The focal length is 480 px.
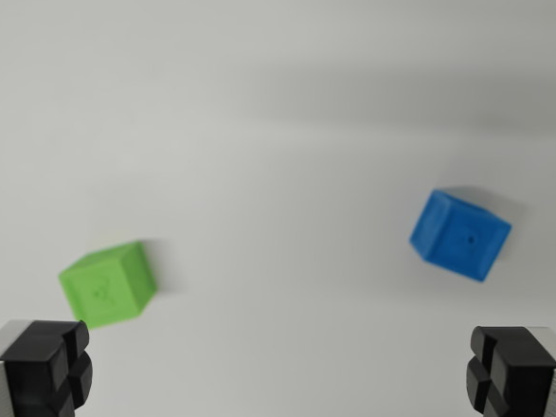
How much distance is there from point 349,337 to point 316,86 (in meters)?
0.241

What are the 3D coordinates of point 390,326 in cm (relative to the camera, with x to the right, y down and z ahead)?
(10.9, 11.4, 46.3)

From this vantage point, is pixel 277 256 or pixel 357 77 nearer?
pixel 357 77

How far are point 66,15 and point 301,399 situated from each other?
41.8 centimetres

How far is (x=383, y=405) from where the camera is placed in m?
0.481

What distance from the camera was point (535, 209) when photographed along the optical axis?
43.1cm

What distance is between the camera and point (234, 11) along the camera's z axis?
41.0 centimetres

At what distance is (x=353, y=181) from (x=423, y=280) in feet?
0.381

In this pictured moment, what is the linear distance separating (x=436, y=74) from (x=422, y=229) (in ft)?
0.442

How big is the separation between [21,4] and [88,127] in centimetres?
11.5

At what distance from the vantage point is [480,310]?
1.489 ft

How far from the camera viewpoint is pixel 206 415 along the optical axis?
49.6cm

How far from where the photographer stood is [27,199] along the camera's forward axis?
457mm

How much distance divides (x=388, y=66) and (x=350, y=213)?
0.436ft

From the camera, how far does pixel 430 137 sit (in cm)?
42.3

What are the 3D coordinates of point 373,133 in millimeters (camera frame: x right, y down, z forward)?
(85, -67, 425)

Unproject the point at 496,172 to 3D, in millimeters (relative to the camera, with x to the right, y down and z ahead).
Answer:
(195, -32, 426)

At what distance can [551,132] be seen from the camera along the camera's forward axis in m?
0.416

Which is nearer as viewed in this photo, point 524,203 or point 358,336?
point 524,203

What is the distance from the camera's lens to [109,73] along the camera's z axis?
1.401 ft
